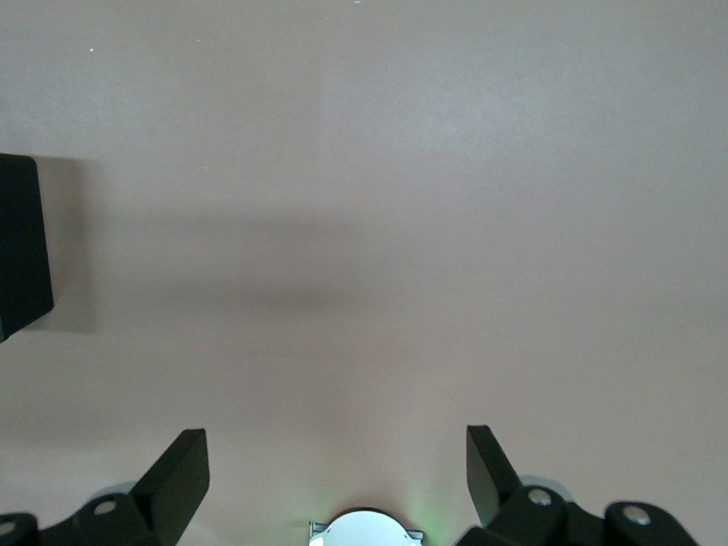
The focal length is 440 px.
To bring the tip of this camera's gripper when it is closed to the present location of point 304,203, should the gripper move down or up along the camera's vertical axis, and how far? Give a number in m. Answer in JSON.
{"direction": "up", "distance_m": 0.156}

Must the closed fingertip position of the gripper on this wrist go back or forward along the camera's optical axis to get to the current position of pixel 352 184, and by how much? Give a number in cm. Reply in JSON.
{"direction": "forward", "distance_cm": 41.8}

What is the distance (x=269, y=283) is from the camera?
2.042 feet

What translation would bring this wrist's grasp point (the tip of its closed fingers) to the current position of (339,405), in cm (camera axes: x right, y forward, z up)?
(-3.1, 50.4, -13.9)

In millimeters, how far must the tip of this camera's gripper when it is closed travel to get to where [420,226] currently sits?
453

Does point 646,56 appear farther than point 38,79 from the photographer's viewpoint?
No

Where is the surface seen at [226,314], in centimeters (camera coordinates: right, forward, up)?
(-20.3, 63.8, -5.8)

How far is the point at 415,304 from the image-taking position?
0.620m

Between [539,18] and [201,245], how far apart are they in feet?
1.702

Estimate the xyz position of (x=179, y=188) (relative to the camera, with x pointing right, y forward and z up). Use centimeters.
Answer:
(-25.4, 59.4, 11.7)

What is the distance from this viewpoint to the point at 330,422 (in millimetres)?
676

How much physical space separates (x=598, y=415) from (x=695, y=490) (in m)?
0.206

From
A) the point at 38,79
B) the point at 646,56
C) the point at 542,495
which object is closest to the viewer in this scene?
the point at 542,495

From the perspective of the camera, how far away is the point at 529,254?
0.594 m

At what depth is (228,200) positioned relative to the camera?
59.5 cm

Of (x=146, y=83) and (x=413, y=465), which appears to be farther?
(x=413, y=465)

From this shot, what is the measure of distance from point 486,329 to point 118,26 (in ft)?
2.039

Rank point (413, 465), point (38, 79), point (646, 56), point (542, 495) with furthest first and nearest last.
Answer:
point (413, 465) → point (38, 79) → point (646, 56) → point (542, 495)

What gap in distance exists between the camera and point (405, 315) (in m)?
0.625

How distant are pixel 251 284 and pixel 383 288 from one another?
0.187 meters

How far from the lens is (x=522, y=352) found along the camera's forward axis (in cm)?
63.0

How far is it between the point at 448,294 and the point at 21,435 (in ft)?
2.370

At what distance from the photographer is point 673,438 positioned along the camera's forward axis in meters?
0.655

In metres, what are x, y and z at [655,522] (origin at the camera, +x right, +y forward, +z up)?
(0.061, 0.092, -0.052)

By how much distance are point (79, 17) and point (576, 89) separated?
0.624 meters

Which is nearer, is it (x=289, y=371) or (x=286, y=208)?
(x=286, y=208)

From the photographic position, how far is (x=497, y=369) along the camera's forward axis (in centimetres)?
63.9
